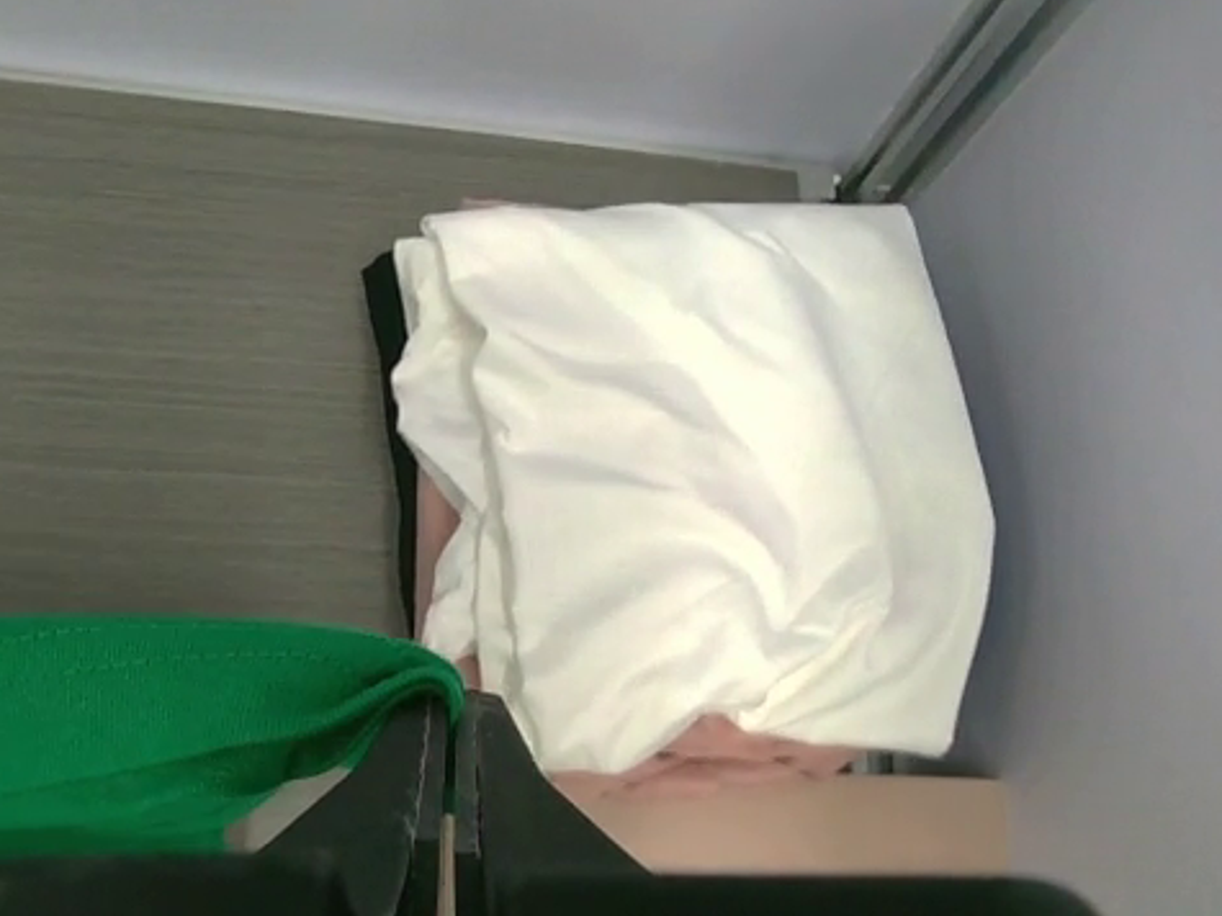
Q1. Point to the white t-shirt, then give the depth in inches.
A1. (701, 469), 15.1 in

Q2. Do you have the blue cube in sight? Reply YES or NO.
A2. NO

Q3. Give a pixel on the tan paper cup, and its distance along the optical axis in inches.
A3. not in this picture

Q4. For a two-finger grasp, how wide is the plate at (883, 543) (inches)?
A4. no plate in view

